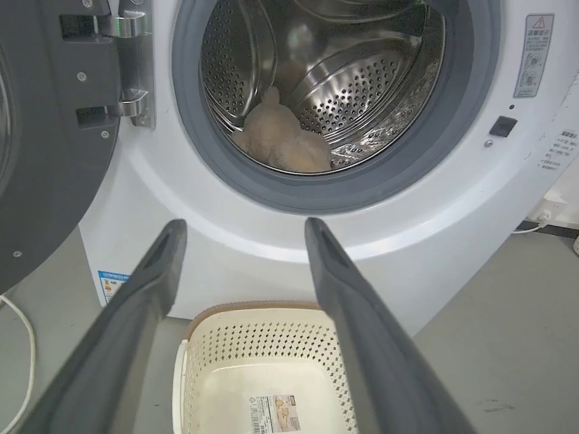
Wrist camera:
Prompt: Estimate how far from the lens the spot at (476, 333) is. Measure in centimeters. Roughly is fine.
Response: approximately 75 cm

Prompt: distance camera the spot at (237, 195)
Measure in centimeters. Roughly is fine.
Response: approximately 40 cm

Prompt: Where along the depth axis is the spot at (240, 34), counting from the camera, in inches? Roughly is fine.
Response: approximately 23 in

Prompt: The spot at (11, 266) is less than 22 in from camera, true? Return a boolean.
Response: true

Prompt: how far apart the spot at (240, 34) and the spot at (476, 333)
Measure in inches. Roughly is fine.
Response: approximately 34 in

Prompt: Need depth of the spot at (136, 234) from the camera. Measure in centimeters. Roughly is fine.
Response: approximately 41 cm

